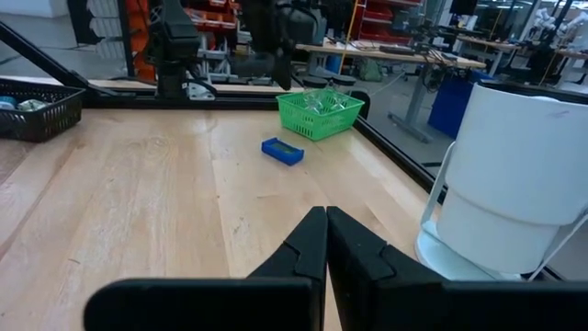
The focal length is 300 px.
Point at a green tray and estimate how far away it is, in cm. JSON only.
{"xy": [315, 125], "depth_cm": 53.2}
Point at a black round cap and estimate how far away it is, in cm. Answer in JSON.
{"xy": [313, 82], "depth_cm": 62.4}
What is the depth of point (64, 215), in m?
0.312
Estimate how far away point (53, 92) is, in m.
0.474
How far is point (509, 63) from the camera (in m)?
4.595
